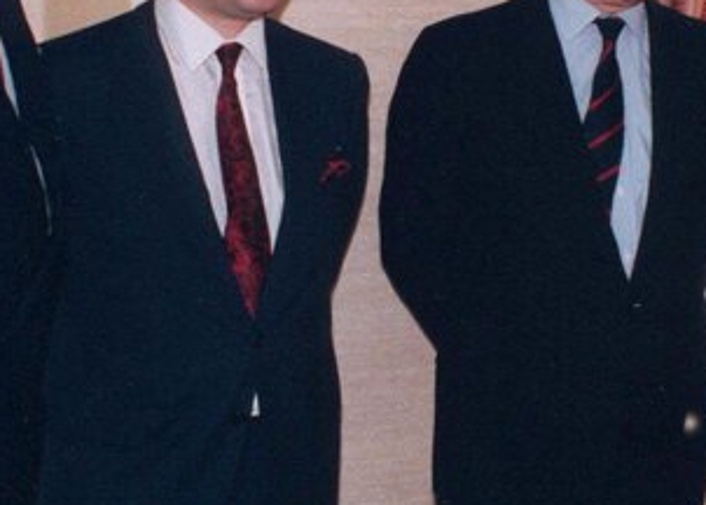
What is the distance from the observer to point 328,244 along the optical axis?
83.8 inches

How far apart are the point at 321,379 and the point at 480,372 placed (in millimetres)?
266

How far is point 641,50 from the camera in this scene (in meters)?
2.30

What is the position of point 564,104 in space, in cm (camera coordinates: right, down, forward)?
(33, -23, 221)

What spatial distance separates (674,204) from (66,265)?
917mm

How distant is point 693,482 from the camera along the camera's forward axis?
2.30 meters

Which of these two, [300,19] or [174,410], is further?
[300,19]

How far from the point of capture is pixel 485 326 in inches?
88.5

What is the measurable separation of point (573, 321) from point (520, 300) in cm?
9

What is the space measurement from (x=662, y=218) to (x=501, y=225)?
0.25m

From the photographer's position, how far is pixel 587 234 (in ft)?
7.17

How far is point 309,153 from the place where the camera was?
2104 mm

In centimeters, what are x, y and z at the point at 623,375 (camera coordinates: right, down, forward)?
(41, 19, 220)

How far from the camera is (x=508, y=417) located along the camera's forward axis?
2.24 meters

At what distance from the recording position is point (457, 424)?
2.29 metres

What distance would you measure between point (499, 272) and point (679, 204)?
300mm

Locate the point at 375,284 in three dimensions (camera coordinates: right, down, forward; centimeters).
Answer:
(4, 6, 267)

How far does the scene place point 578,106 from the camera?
2.25m

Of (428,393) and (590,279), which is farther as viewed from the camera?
(428,393)

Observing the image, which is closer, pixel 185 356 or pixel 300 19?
pixel 185 356

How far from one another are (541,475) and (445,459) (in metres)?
0.16
